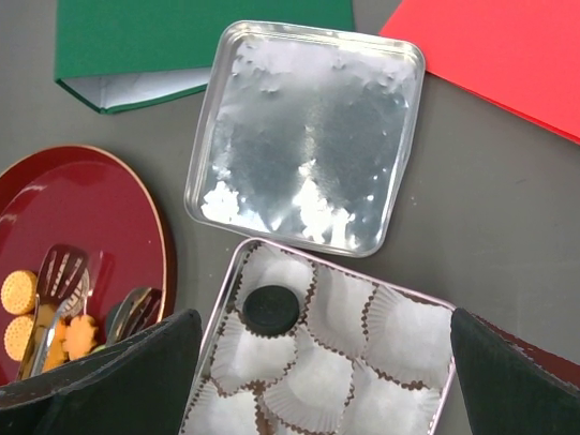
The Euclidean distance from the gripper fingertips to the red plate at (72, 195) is 434 millimeters.
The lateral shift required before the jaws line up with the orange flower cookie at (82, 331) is 246 millimeters to the left.
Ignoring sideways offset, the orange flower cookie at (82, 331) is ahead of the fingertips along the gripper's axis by 131 millimeters.
